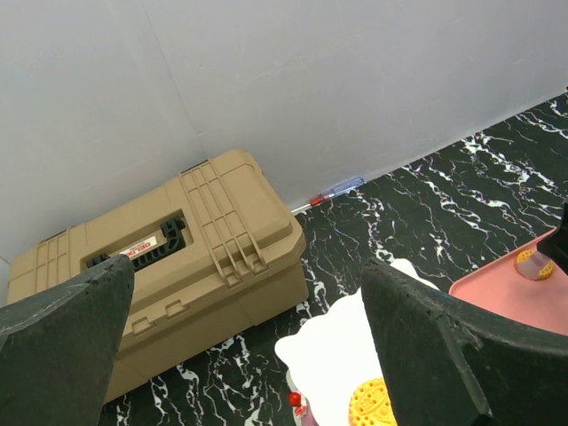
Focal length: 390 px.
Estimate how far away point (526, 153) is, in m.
0.724
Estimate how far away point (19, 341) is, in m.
0.077
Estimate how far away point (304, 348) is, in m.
0.328
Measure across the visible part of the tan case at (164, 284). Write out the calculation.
Real span ≈ 26.6 cm
Opposite edges: (124, 205), (199, 352)
Span in pixels = √((199 - 124)² + (352 - 205)²) = 165 px
